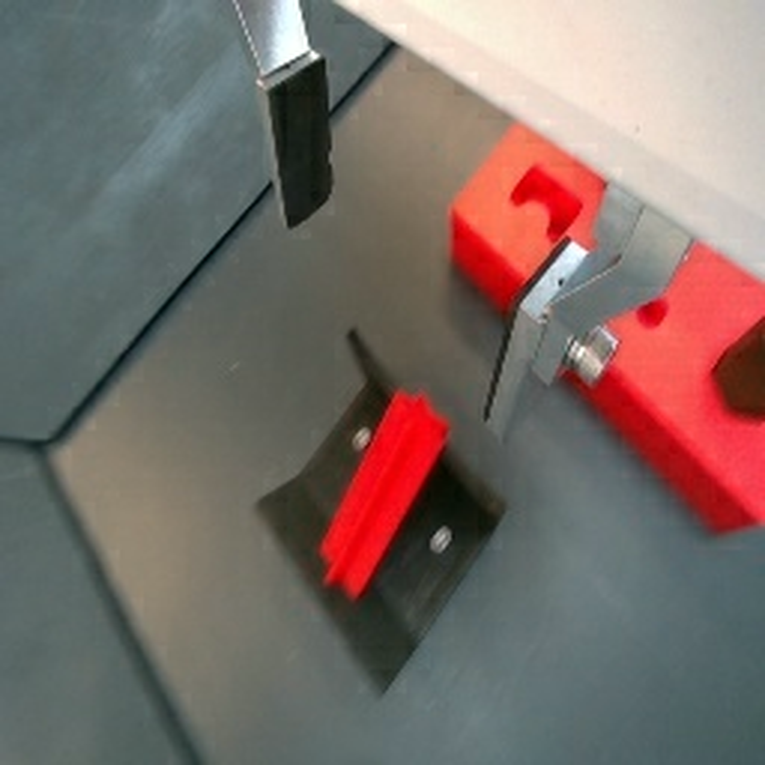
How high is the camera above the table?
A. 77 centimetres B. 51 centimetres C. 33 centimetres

C. 33 centimetres

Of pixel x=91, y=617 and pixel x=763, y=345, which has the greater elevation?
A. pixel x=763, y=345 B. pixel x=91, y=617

A. pixel x=763, y=345

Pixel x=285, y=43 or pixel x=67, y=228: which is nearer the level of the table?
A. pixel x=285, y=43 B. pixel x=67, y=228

B. pixel x=67, y=228

